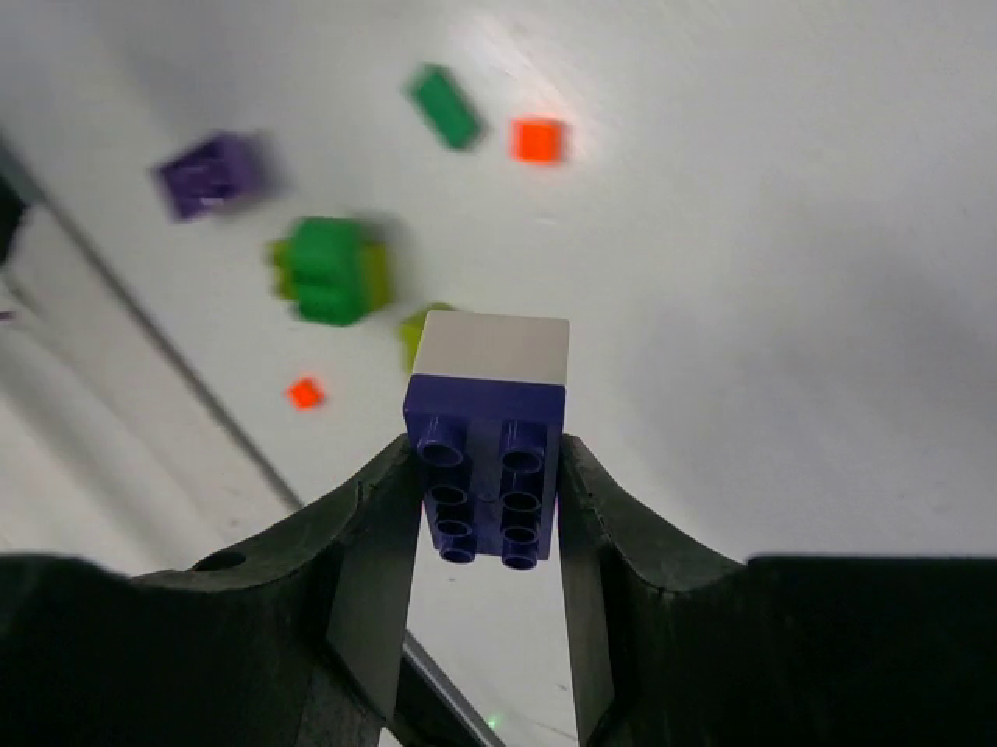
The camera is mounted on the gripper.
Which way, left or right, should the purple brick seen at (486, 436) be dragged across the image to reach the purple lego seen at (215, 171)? Left
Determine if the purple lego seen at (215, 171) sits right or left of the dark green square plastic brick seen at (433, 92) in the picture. Left
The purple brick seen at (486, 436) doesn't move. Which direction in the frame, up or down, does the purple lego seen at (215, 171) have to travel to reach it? Down
